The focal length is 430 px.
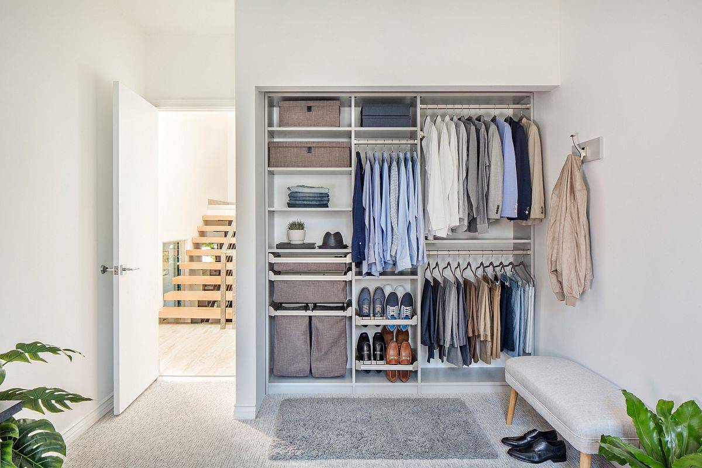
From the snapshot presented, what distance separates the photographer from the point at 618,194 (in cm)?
214

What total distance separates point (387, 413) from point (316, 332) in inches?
28.2

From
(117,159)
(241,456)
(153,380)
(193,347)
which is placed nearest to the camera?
(241,456)

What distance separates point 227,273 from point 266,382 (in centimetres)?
254

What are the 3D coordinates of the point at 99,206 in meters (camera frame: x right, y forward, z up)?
(-1.61, 2.77, 0.18)

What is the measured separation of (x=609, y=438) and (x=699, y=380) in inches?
16.9

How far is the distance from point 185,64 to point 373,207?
190 cm

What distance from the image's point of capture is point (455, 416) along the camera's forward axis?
2.66 m

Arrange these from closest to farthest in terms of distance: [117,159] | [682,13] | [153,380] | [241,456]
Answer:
[682,13], [241,456], [117,159], [153,380]

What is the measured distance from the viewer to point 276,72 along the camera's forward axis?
2.72 metres

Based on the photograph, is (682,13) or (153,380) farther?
(153,380)

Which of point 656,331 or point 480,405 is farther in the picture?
point 480,405

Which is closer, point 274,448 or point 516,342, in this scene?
point 274,448

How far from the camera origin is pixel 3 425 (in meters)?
1.43

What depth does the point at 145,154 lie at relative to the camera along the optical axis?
3.06 metres

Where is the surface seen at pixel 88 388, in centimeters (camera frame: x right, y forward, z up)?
(-159, 262, -93)

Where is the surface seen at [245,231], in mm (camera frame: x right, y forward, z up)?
(-663, 2711, 17)

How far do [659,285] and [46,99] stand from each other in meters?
3.11

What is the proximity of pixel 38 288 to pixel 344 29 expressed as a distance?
7.42ft

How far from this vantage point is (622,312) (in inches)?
83.8

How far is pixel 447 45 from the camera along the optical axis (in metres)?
2.71

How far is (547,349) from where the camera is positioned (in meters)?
2.91

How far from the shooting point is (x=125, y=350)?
9.16 feet
